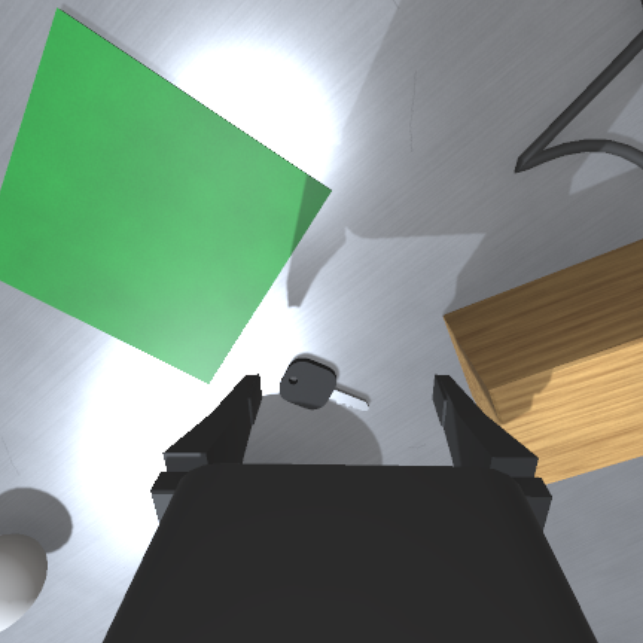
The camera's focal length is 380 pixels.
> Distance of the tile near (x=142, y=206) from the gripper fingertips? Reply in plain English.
The tile near (x=142, y=206) is 9.9 cm away.
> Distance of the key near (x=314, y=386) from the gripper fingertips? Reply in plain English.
The key near (x=314, y=386) is 3.6 cm away.
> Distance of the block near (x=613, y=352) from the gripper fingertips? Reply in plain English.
The block near (x=613, y=352) is 8.1 cm away.
